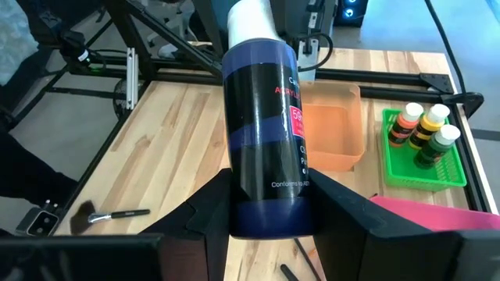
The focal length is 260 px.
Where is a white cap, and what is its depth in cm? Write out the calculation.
Position in the image: (448, 133)
Opposite edges: (440, 128), (453, 141)
Size in the image = sqrt((453 - 440)**2 + (141 - 128)**2) = 18 px
Real size ~ 2.8 cm
Distance from the camera = focal length * real size / size in the image = 260 * 2.8 / 18 = 40.4 cm
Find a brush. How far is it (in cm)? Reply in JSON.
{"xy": [86, 218], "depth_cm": 48.2}
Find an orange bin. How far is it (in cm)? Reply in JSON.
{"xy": [330, 97], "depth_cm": 57.9}
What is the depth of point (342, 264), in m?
0.072
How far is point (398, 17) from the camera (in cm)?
224.8
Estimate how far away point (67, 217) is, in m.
0.490
